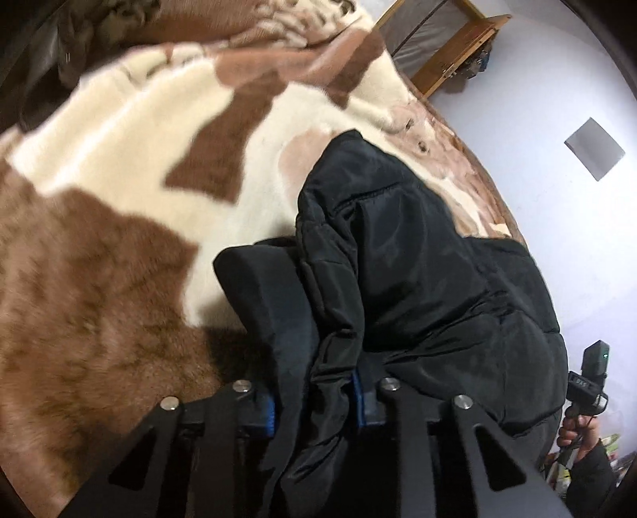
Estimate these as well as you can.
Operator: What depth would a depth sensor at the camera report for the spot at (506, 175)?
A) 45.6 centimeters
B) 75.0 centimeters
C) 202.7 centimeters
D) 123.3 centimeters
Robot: D)
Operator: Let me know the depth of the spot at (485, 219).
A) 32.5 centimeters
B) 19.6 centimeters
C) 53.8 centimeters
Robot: C)
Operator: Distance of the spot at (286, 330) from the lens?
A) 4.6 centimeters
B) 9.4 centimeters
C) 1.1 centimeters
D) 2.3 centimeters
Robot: B)
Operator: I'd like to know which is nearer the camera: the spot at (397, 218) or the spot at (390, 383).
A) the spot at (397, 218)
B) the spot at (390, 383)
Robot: B)
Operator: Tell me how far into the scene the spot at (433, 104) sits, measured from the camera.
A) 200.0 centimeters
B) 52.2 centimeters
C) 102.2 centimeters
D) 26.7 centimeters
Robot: A)
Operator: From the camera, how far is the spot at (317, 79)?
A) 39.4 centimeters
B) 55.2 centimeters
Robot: A)
